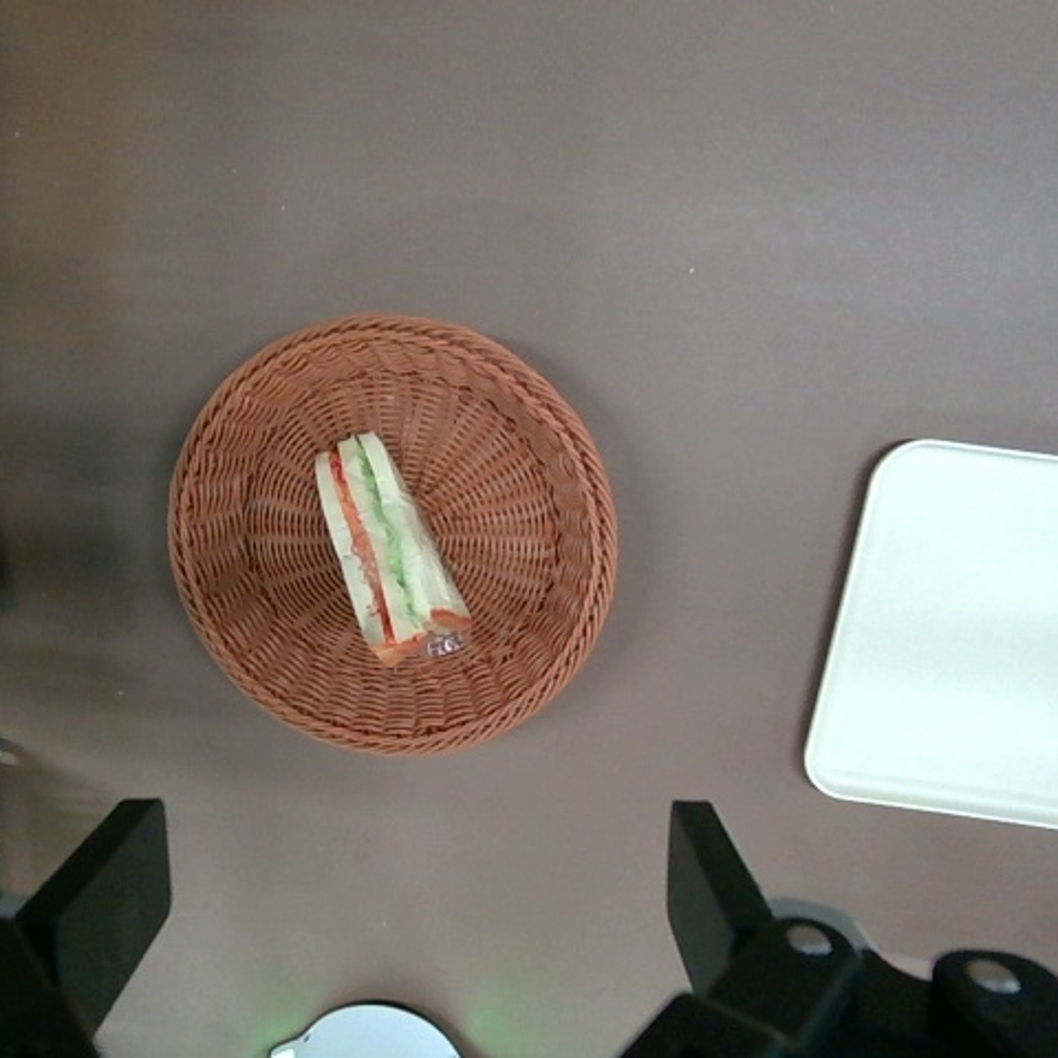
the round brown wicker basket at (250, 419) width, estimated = 291 mm
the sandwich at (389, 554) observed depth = 514 mm
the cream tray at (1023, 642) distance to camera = 587 mm
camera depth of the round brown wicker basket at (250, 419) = 558 mm
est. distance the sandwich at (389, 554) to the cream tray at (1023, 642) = 440 mm
